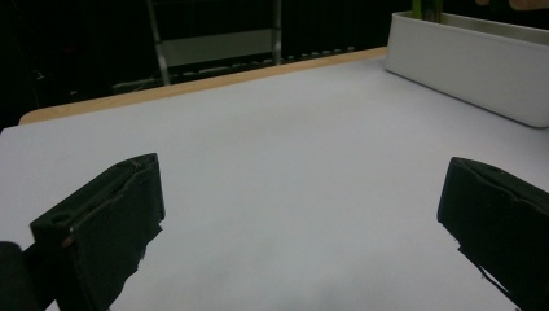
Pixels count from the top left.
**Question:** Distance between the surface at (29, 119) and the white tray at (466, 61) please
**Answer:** Somewhere around 63.0 cm.

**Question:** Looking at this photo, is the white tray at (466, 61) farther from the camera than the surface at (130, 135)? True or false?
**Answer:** True.

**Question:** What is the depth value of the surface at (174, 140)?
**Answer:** Looks like 32.3 cm.

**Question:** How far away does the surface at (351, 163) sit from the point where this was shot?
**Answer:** Around 29.3 cm.

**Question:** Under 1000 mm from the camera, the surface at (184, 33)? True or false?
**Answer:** False.

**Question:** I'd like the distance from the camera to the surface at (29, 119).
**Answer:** About 40.4 cm.

